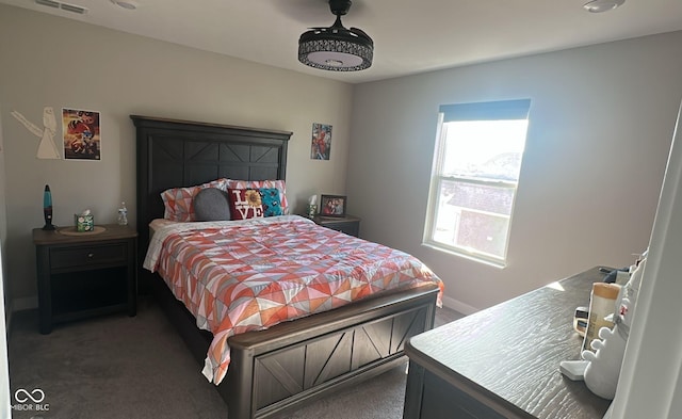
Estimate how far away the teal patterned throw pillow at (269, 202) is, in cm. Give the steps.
Edge pixels: (269, 188), (274, 216)
Actual span: about 30.1 cm
Apparent span = sqrt((274 - 269)^2 + (216 - 188)^2) = 28 px
Focal length: about 360 px
Distance from the camera = focal length * actual span / apparent span = 360 * 30.1 / 28 = 387.0 cm
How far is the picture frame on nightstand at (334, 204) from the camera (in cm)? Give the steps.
Edge pixels: (320, 205), (346, 205)
Actual span: about 32.8 cm
Apparent span = 346 - 320 = 26 px
Distance from the camera = focal length * actual span / apparent span = 360 * 32.8 / 26 = 454.2 cm
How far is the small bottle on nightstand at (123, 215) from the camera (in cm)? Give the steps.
Edge pixels: (122, 201), (122, 225)
Actual span: about 21.2 cm
Apparent span = 225 - 201 = 24 px
Distance from the camera = focal length * actual span / apparent span = 360 * 21.2 / 24 = 318.0 cm
